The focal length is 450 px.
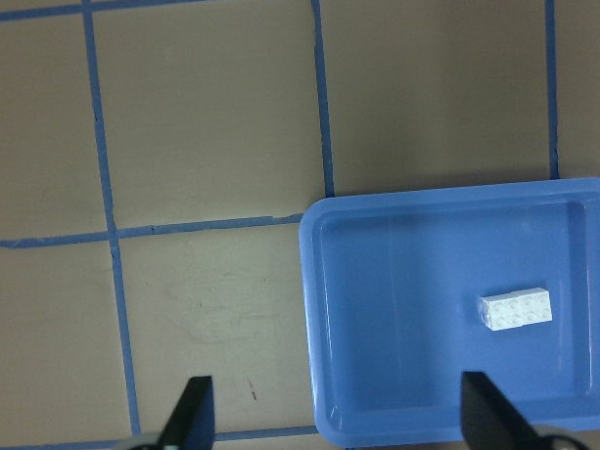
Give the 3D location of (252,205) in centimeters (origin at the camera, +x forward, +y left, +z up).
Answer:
(49.2, 5.2, 2.1)

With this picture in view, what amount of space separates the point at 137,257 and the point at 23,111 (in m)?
0.199

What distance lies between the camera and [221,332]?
0.502 m

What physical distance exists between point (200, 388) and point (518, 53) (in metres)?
0.485

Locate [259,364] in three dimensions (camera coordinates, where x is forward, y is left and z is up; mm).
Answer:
(504, 45, -155)

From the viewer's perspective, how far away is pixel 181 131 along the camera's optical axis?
487 mm

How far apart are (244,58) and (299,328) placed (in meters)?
0.297

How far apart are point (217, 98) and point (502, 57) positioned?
0.303 m

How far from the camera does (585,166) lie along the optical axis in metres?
0.484

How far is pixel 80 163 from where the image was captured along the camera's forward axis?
0.491 meters

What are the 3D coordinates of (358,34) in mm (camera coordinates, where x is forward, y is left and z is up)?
(477, -62, 200)

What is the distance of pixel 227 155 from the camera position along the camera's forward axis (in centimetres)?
48.8

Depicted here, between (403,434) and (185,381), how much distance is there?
24.3cm

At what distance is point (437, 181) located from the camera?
1.599 ft

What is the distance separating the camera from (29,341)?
0.506 metres

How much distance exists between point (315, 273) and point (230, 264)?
0.096m

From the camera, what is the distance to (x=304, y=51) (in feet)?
1.570

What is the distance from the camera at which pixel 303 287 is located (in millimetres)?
469
